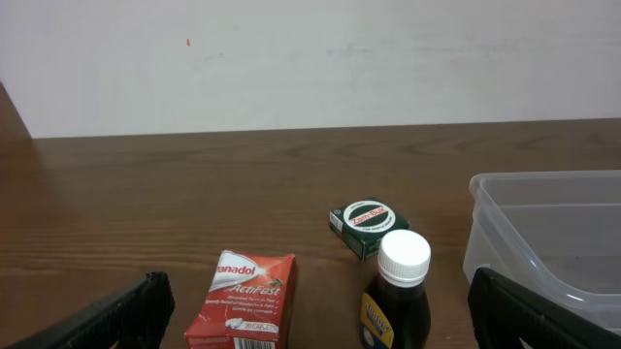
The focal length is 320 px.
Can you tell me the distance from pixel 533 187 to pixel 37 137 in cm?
87.3

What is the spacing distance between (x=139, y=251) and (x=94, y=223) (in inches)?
3.90

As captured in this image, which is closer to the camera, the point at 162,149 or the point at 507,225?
the point at 507,225

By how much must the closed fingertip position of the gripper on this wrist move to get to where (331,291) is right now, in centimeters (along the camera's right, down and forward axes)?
(1.8, 7.6, 20.2)

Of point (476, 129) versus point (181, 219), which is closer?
point (181, 219)

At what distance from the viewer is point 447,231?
360 mm

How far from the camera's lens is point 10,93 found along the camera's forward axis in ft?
2.015

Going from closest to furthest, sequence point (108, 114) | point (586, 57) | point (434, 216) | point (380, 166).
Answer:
1. point (434, 216)
2. point (380, 166)
3. point (586, 57)
4. point (108, 114)

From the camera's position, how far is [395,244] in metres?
0.189

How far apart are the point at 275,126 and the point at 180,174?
0.209 meters

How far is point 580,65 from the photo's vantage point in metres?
0.552

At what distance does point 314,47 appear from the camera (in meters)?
0.552

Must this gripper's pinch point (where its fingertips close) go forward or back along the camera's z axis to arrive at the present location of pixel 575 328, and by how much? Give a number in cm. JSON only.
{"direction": "back", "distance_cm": 3.5}

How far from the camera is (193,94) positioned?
1.976 ft

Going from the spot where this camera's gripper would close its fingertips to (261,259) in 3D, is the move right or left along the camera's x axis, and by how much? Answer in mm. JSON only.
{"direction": "left", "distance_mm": 46}

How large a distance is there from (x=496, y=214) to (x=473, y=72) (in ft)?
1.403

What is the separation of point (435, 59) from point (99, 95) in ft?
2.094

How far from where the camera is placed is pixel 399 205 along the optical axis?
40.6cm

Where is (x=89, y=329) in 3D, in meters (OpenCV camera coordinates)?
(-0.045, 0.031, 0.063)

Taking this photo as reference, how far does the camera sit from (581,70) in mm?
556

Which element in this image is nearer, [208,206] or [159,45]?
[208,206]

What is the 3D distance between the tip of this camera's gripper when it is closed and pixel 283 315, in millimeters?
168

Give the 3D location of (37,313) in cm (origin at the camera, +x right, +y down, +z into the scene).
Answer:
(-25.2, 12.7, 28.6)

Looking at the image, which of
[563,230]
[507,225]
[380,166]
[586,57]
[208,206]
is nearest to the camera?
[507,225]

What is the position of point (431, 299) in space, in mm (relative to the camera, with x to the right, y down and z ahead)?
(107, 113, 285)

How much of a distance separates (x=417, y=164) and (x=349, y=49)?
234 millimetres

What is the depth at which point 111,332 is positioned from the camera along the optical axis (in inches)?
2.72
